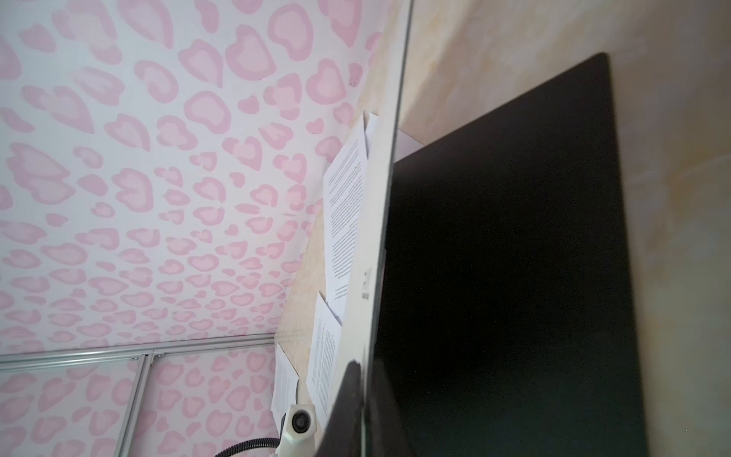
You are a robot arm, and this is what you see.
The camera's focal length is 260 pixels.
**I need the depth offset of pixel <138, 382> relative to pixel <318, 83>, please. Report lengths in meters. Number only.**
0.302

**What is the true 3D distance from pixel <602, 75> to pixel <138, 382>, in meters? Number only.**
1.154

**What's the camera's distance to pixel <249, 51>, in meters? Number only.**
0.413

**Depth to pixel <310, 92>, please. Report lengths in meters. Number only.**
0.477

